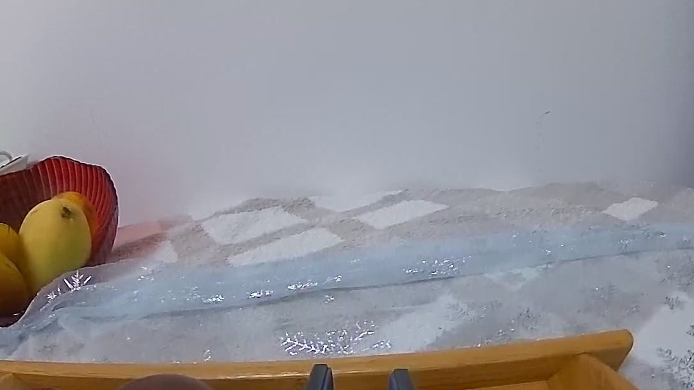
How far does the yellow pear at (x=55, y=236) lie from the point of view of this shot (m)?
0.335 m
